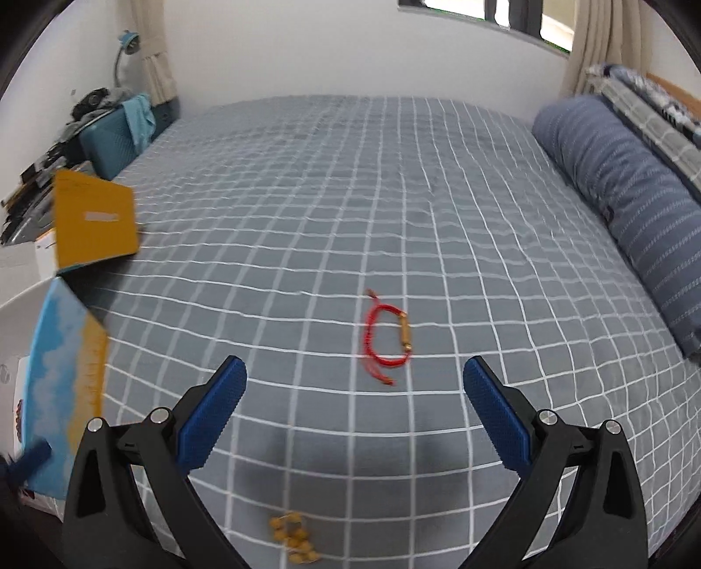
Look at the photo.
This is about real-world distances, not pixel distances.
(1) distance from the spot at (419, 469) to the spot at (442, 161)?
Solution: About 624 millimetres apart.
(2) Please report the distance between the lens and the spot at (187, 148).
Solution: Close to 696 millimetres.
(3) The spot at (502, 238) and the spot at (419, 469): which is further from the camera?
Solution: The spot at (502, 238) is further.
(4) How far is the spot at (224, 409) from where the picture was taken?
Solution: Depth: 84 millimetres.
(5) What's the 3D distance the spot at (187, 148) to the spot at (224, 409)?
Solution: The distance is about 957 millimetres.
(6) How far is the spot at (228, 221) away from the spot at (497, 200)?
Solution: Roughly 510 millimetres.
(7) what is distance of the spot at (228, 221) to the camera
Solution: Its depth is about 403 millimetres.
